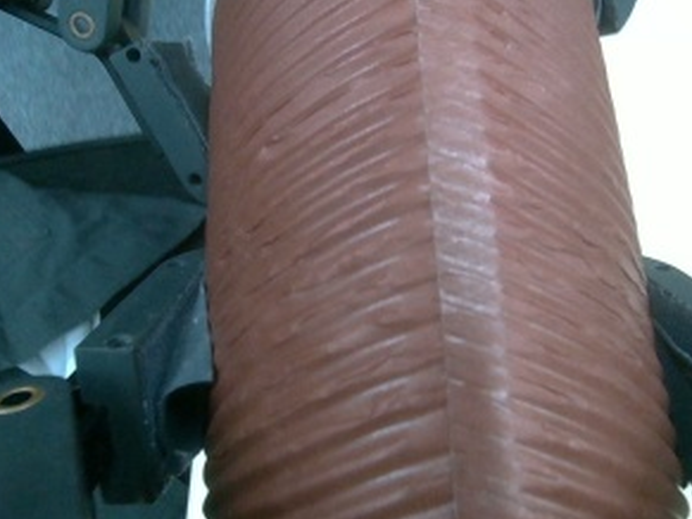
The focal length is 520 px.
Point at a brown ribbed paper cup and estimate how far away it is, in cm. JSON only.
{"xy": [441, 398], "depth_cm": 5.1}
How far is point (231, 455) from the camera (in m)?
0.063
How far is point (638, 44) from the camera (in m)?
0.231
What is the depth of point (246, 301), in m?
0.066
